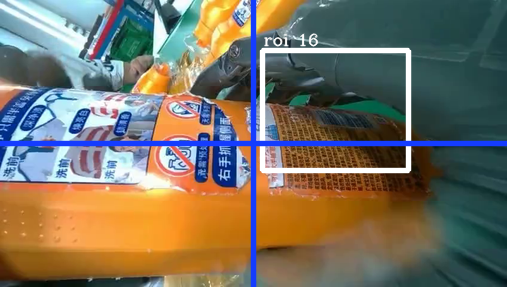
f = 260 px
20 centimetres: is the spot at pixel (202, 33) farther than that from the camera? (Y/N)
Y.
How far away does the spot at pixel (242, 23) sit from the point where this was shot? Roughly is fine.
35 centimetres.
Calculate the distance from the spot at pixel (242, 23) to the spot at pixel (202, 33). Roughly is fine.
14 centimetres.
